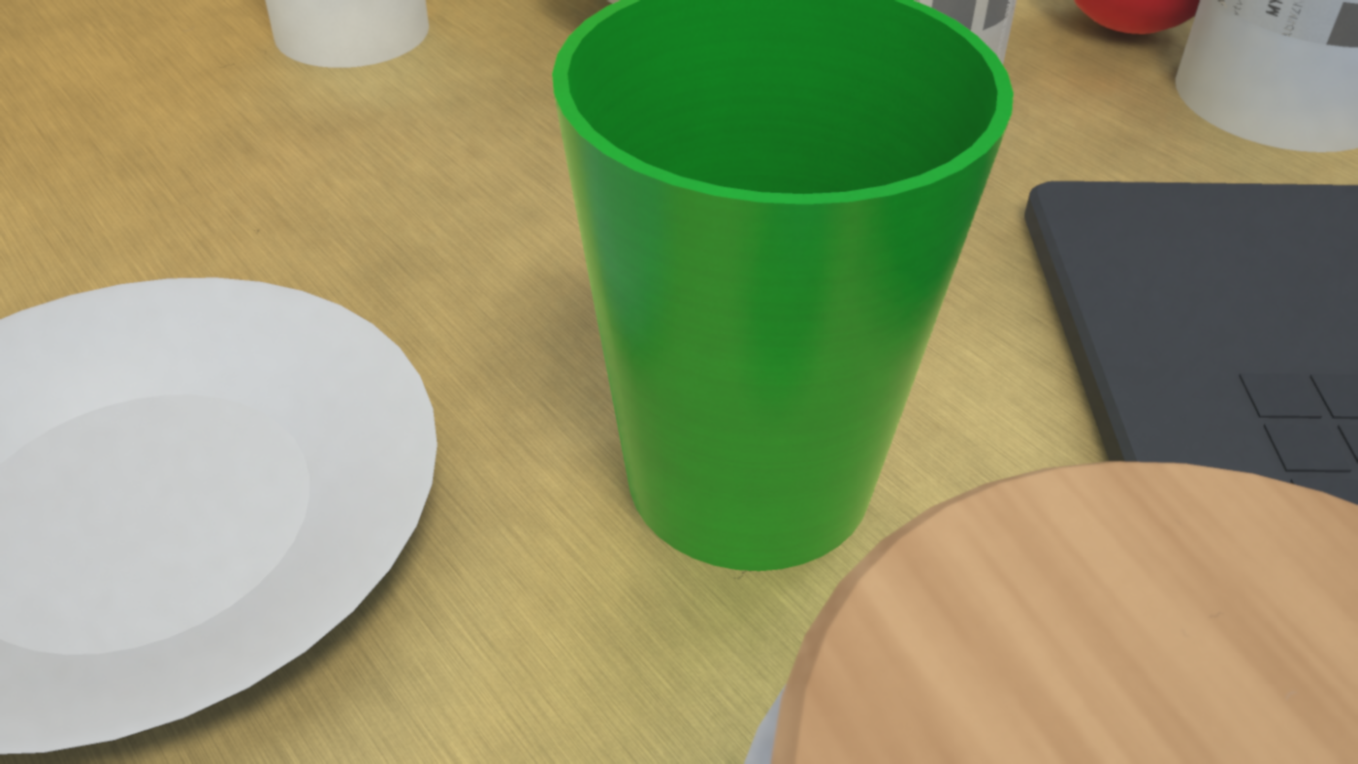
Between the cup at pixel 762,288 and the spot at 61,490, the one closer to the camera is the cup at pixel 762,288.
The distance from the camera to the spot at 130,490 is 30.6 centimetres.
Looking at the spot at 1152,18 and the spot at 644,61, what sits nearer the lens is the spot at 644,61.
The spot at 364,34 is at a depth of 46.4 centimetres.
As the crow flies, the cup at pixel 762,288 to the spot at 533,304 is 15.5 centimetres.
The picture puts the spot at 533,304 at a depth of 36.8 centimetres.
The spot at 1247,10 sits 42.1 centimetres from the camera.
